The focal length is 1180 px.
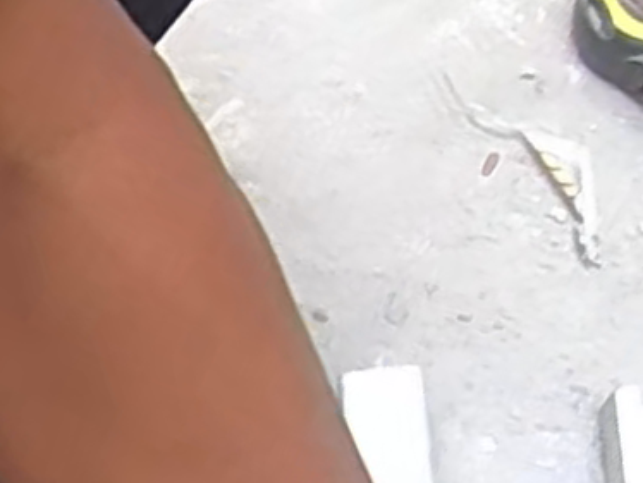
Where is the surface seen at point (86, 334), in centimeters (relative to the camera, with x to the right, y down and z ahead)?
(-4.7, 1.9, 23.7)

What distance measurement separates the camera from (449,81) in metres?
0.62

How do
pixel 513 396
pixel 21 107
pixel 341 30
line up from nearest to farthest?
pixel 21 107 → pixel 513 396 → pixel 341 30

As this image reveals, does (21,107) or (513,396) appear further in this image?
(513,396)

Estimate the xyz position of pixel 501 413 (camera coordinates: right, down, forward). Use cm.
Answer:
(8.5, 8.1, 55.1)

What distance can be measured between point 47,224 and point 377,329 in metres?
0.36

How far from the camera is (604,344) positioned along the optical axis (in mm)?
560

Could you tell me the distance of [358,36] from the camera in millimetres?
630

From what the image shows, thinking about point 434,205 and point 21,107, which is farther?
point 434,205

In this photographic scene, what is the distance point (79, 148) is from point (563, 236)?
0.40 m

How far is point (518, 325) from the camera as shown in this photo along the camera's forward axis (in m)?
0.57

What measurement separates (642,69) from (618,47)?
0.057 feet

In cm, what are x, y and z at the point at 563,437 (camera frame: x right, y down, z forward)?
(11.3, 9.2, 54.3)

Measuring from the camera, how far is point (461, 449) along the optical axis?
1.792 ft

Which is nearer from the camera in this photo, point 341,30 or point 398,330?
point 398,330

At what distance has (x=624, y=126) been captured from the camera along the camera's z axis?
607mm

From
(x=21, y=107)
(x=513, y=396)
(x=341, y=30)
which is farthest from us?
(x=341, y=30)

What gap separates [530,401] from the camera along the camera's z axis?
1.811ft

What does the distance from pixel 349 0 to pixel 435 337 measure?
0.19 metres

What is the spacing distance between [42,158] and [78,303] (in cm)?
3.1

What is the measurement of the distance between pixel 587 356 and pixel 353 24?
21.7 centimetres

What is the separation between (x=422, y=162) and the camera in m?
0.60

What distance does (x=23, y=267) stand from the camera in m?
0.23
